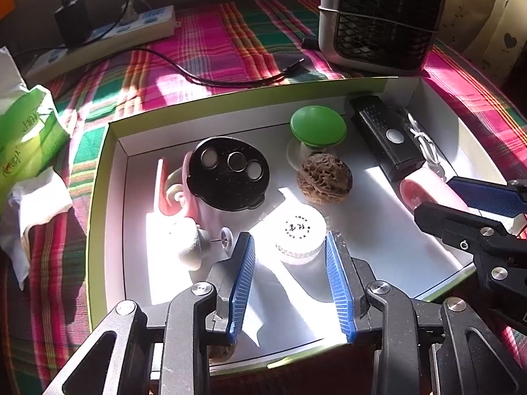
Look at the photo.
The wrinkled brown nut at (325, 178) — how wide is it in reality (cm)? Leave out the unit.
3.0
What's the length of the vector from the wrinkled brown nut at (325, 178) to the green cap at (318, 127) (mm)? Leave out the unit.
32
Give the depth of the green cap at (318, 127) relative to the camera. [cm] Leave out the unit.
14.7
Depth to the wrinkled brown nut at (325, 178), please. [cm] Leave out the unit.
13.4
